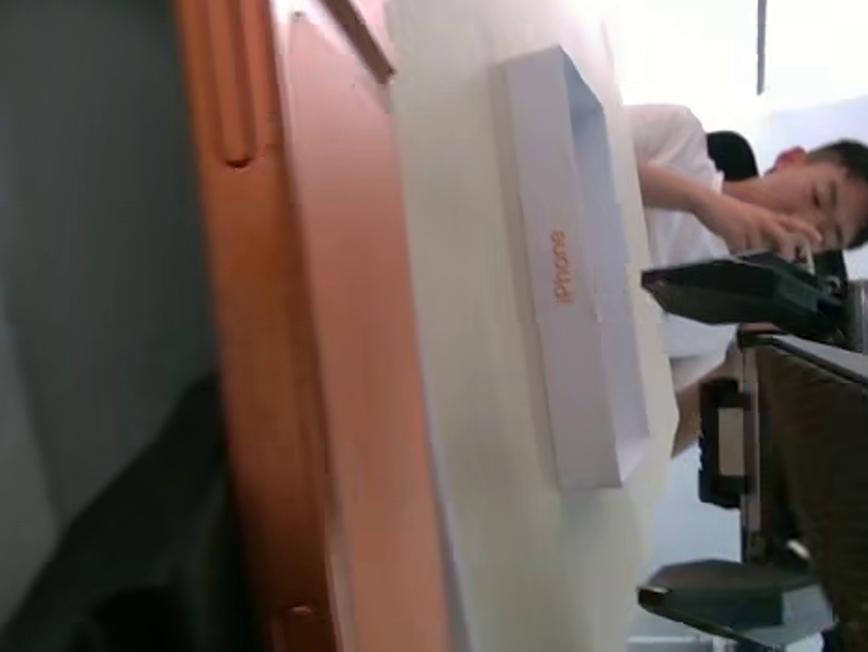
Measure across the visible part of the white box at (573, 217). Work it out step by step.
Real size ≈ 19.7 cm
Edges: (552, 49), (607, 487)
Size in pixels = √((607 − 552)² + (487 − 49)²) = 441 px
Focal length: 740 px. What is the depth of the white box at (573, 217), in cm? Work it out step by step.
Distance from the camera = focal length × real size ÷ size in pixels = 740 × 19.7 ÷ 441 = 33.1 cm
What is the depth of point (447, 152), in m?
0.253
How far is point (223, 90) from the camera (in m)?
0.063
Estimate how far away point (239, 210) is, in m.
0.063
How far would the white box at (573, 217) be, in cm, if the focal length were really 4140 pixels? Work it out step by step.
Distance from the camera = focal length × real size ÷ size in pixels = 4140 × 19.7 ÷ 441 = 184.9 cm
